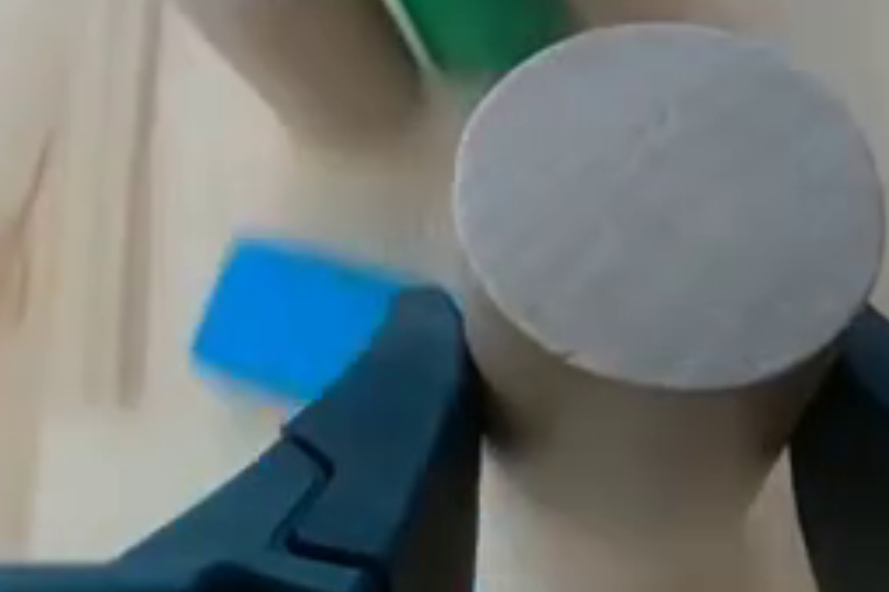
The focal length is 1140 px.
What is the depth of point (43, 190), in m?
0.230
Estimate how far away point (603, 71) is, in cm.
8.7
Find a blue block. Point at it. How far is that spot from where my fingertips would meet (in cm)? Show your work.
Where the fingertips would meet: at (626, 349), depth: about 11.0 cm
Blue block: at (295, 303), depth: about 19.8 cm
Ahead = object depth - fingertip depth = 19.8 - 11.0 = 8.8 cm
Right of the fingertips: about -4.9 cm
Down from the fingertips: about 0.7 cm
Distance = sqrt(ahead^2 + right^2 + down^2) = sqrt(8.8^2 + (-4.9)^2 + 0.7^2) = 10.1 cm
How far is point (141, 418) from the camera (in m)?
0.209
